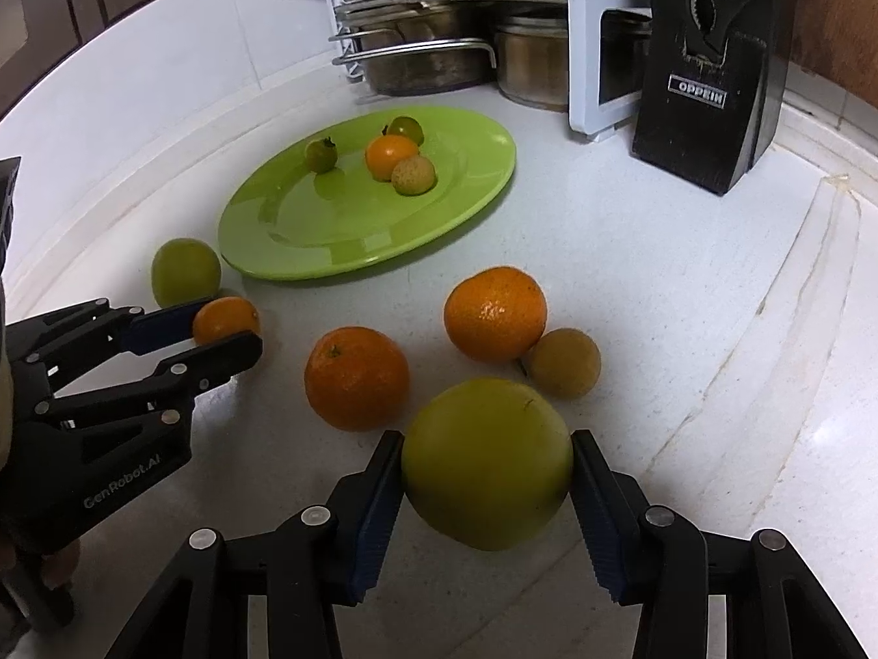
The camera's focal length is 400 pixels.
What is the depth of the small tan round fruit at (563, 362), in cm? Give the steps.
Actual size ≈ 2.7 cm
Edges: (538, 341), (592, 387)
Apparent size = √((592 - 538)² + (387 - 341)²) = 71 px
Depth = focal length · actual size / apparent size = 400 · 2.7 / 71 = 15.2 cm
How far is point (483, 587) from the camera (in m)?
0.12
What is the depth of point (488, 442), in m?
0.09
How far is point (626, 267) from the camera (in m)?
0.20
